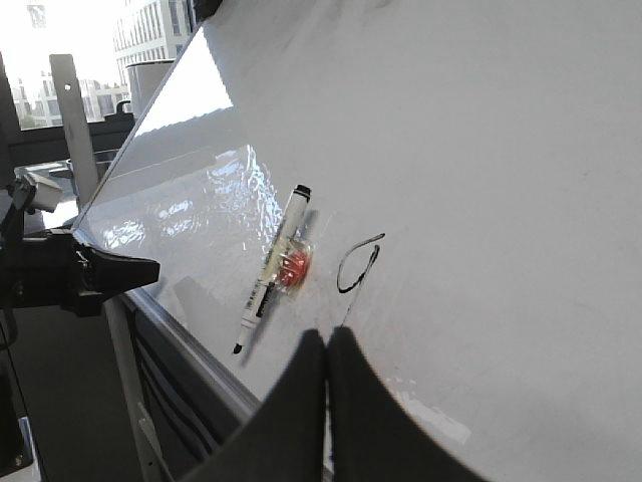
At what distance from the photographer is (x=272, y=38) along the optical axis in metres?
0.64

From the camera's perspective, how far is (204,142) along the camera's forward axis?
2.112 ft

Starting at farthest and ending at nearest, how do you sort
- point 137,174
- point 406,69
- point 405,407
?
point 137,174
point 406,69
point 405,407

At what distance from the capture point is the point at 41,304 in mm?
434

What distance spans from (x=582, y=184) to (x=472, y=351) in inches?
4.05

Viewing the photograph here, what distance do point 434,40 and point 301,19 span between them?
257 millimetres

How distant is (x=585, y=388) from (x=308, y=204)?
25.6cm

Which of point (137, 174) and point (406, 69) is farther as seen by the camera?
point (137, 174)

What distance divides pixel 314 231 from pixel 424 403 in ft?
0.56

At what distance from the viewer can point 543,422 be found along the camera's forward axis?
8.60 inches

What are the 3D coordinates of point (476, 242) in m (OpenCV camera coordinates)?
(0.087, 0.007, 0.283)

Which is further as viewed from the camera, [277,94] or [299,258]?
[277,94]

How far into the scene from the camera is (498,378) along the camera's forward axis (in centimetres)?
24.1

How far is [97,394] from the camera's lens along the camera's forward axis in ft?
3.30

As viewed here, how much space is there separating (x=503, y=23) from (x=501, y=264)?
18.2cm

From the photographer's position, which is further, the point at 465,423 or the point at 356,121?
the point at 356,121

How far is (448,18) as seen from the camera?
0.39 m

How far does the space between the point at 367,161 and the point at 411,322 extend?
0.481 feet

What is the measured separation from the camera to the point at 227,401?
1.195 ft

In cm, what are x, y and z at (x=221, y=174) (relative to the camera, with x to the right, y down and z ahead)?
(-12.0, -6.5, 56.6)

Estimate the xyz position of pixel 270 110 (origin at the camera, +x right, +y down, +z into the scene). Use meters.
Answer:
(-0.061, -0.133, 0.547)

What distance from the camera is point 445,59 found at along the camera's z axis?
372mm

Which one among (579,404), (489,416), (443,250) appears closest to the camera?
(579,404)
